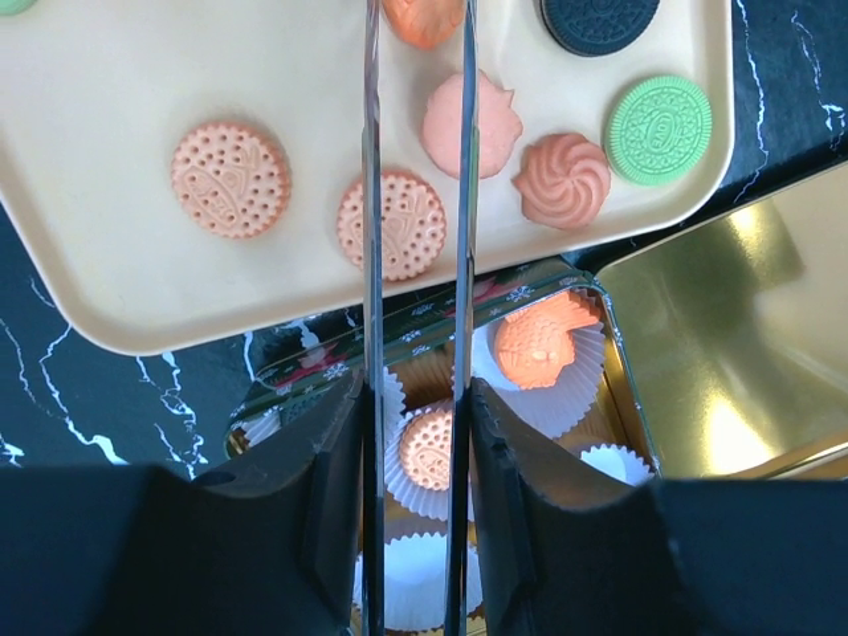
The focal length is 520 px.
Hey, quick one: is the beige tray seen at [107, 80] or the swirl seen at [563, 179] farther from the gripper's fingertips?
=> The beige tray
Which side is the orange cookie seen at [231, 182] on compared to the black cookie seen at [590, 27] in the image, right or left?
=> Left
Picture-wise, does getting the black cookie seen at [590, 27] to the orange cookie seen at [231, 182] require moving it down or up?
=> Down
Does 8 cm of forward motion undershoot the orange cookie seen at [231, 182], in terms of where the gripper's fingertips end up? True or false?
=> True
